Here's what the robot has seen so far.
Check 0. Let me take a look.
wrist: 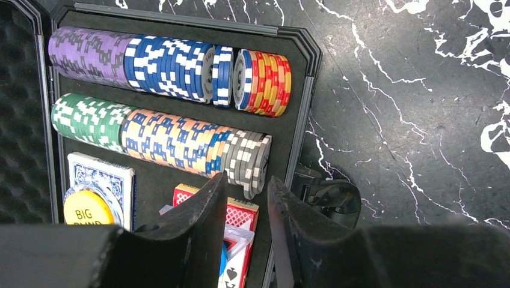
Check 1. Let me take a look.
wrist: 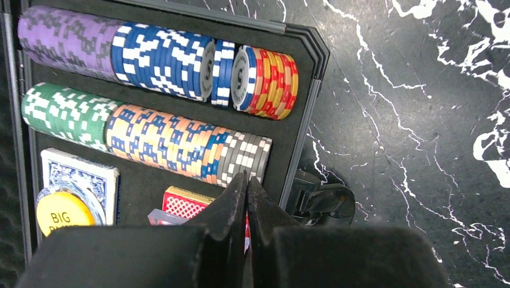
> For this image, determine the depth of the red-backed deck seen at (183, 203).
181 millimeters.
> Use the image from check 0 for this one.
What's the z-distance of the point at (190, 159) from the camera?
175 millimeters.
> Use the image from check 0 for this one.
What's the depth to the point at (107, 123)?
189 millimeters.
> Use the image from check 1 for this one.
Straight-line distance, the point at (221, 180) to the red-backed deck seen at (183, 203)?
38 millimeters.
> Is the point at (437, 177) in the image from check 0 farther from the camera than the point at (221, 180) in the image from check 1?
Yes.
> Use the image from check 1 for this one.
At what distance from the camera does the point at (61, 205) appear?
190 millimeters.
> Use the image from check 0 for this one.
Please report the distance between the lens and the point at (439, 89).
183 millimeters.
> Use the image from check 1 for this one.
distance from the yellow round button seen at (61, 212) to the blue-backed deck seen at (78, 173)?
30 millimeters.
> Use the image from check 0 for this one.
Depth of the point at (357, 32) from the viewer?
189 millimeters.
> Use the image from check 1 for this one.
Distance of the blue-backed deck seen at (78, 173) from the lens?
198 millimeters.
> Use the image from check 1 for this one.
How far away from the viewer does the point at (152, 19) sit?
159 millimeters.
